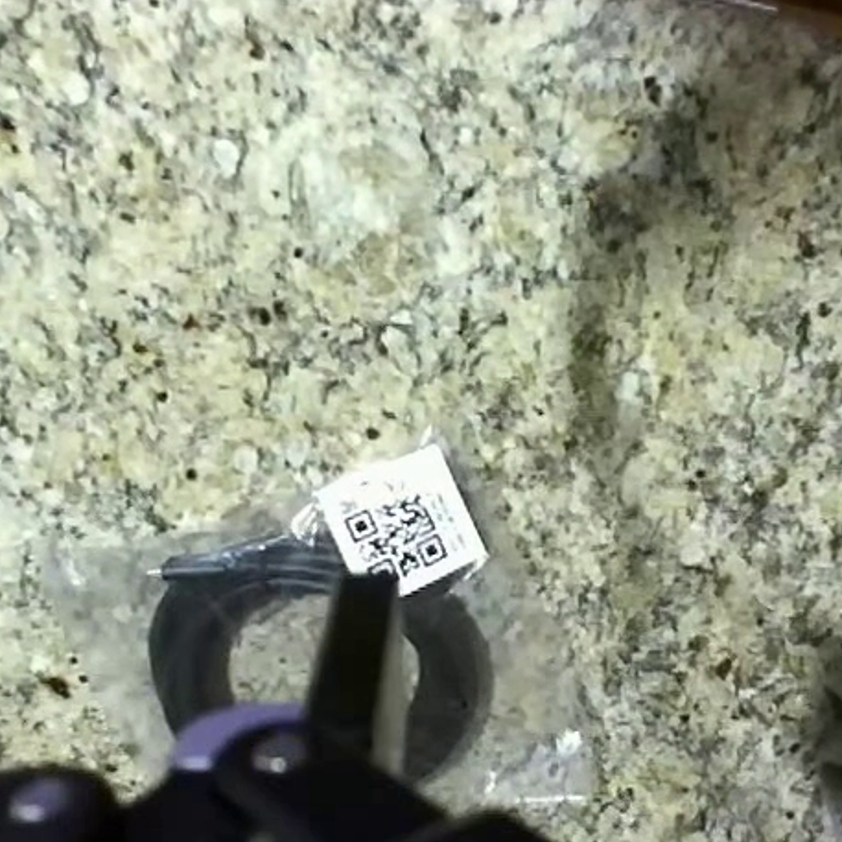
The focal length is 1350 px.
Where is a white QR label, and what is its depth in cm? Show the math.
Position in the image: (424, 514)
Endpoints: (339, 553), (461, 497)
Span in the image = √((461 − 339)² + (553 − 497)²) = 134 px
Physical span ≈ 5.0 cm
Distance from the camera = focal length × physical span ÷ span in the image = 1350 × 5.0 ÷ 134 = 50.4 cm
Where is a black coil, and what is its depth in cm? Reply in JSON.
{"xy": [188, 654], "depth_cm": 54.2}
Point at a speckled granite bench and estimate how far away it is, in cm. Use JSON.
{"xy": [37, 293], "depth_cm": 50.3}
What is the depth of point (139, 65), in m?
0.467
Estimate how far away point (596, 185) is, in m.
0.475
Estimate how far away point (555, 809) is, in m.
0.585
